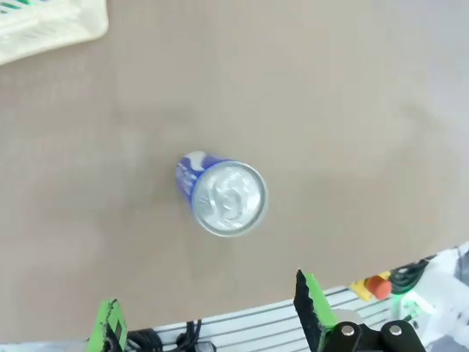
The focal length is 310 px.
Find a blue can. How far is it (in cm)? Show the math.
Location: (221, 196)
Edge pixels: (210, 232), (228, 158)
Size in pixels = √((228 - 210)² + (232 - 158)²) = 76 px
True size ≈ 5.0 cm
Depth = focal length · true size / size in pixels = 310 · 5.0 / 76 = 20.4 cm
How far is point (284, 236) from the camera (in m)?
0.371
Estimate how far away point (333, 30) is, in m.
0.318
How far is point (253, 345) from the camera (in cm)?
57.3
